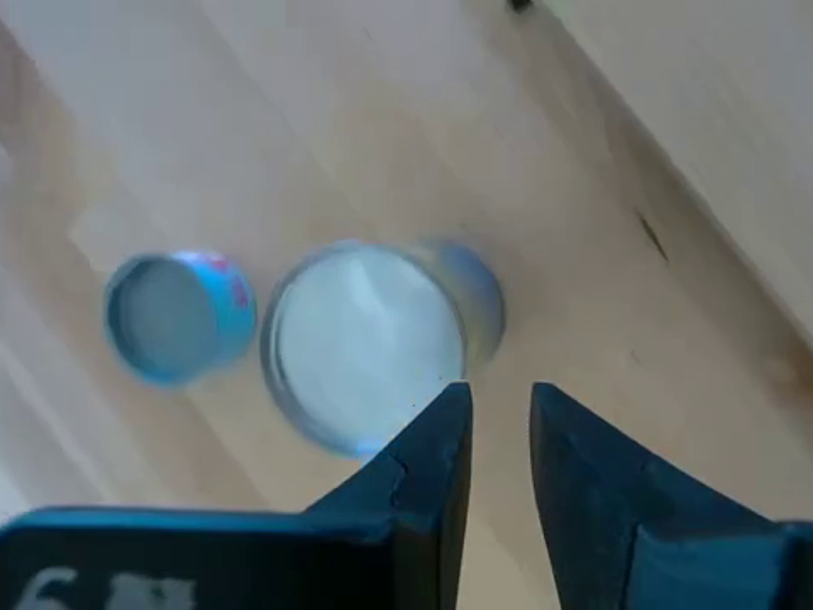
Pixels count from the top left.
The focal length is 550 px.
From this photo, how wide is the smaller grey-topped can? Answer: 71 mm.
